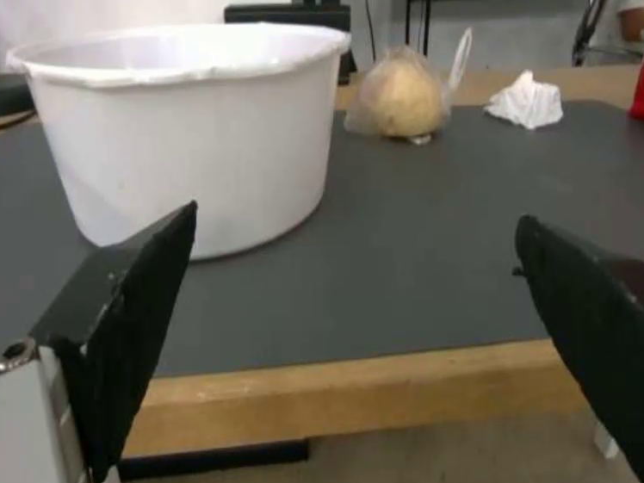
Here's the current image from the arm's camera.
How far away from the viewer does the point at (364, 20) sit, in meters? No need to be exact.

3.14 m

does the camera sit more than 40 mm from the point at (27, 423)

yes

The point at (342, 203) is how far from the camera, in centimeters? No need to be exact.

33 cm

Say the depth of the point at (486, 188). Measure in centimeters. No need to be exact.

34 cm

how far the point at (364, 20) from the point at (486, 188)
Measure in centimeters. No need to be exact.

305 cm

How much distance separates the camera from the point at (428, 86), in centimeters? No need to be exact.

44 cm

